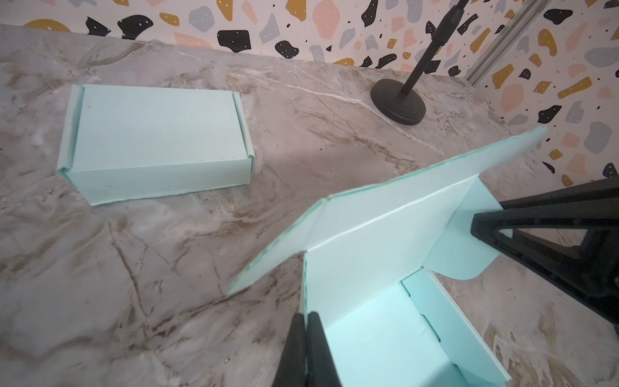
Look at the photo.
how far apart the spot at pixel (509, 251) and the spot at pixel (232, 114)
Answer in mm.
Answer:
275
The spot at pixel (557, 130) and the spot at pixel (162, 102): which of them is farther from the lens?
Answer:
spot at pixel (557, 130)
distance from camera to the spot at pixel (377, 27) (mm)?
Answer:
458
